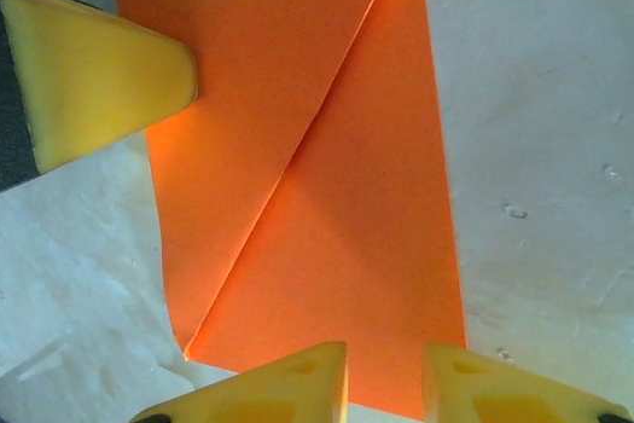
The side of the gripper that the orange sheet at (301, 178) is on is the left.
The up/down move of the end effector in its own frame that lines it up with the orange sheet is 2.6 centimetres up.
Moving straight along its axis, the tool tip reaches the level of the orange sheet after 3.2 centimetres.
